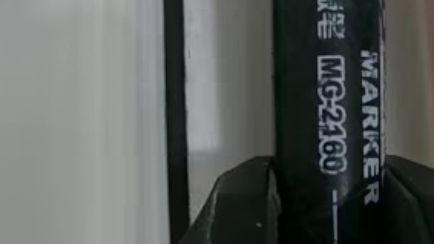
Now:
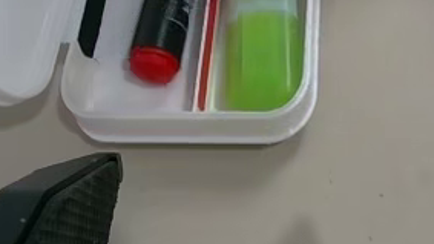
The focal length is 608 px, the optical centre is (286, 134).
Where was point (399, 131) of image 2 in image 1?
out of view
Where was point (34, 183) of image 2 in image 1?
on the gripper
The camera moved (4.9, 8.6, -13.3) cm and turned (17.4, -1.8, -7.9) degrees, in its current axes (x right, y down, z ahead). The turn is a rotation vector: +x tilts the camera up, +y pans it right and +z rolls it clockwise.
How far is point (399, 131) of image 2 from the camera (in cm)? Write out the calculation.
Match in image 1: out of view, so can't triangulate
Depth by eye ~ 20.6 cm
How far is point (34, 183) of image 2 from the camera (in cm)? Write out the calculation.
Match in image 1: it moves with the camera, so can't triangulate
Depth by eye ~ 8.3 cm
